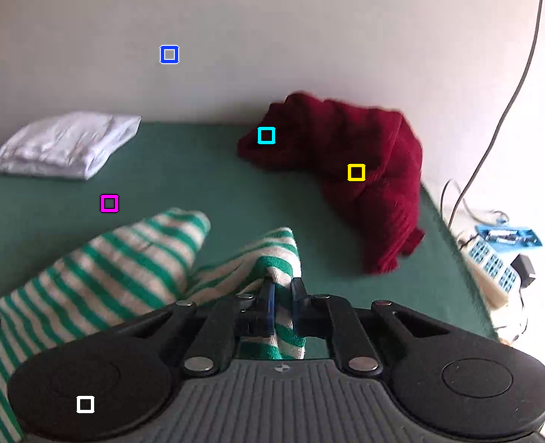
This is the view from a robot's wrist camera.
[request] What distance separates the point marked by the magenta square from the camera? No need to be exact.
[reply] approximately 35 cm
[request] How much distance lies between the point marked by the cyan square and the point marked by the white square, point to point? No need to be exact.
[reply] approximately 41 cm
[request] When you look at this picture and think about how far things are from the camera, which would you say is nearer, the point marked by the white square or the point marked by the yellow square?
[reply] the point marked by the white square
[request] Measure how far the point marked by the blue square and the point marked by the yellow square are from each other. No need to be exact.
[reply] approximately 35 cm
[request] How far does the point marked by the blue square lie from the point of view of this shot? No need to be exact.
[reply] approximately 38 cm
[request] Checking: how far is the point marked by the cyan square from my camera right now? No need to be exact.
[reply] approximately 41 cm
